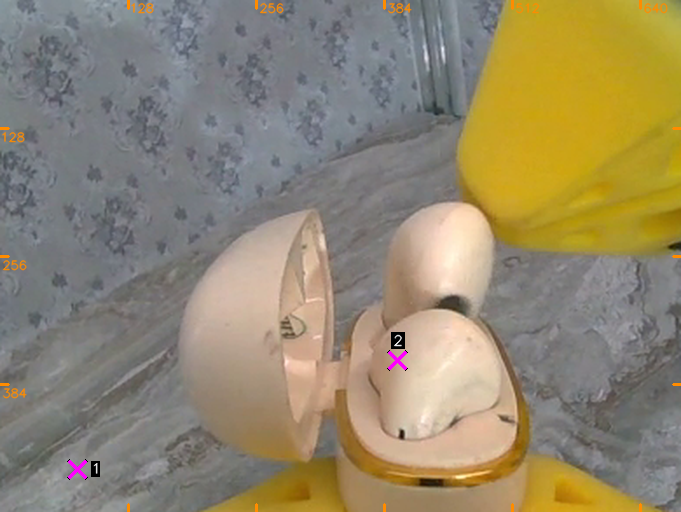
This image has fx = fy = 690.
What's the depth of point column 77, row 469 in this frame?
393 millimeters, roughly.
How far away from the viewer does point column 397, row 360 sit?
Maybe 74 millimeters.
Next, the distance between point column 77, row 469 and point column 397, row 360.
Roughly 367 millimeters.
